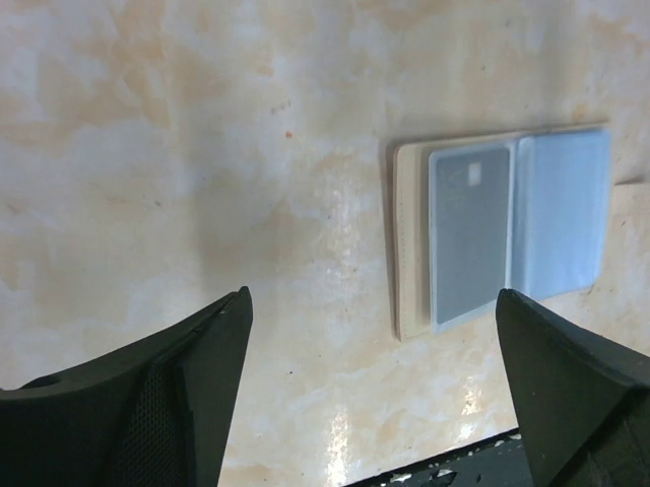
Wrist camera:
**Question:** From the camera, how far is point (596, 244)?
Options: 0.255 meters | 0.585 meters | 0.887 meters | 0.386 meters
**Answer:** 0.255 meters

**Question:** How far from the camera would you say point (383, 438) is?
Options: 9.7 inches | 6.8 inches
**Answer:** 9.7 inches

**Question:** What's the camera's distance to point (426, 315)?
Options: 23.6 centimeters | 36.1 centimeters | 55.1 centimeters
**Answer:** 23.6 centimeters

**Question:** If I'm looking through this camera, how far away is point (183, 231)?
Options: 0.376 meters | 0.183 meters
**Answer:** 0.183 meters

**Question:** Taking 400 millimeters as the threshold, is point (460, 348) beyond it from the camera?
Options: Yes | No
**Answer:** No

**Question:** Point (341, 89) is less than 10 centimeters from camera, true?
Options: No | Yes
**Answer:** No

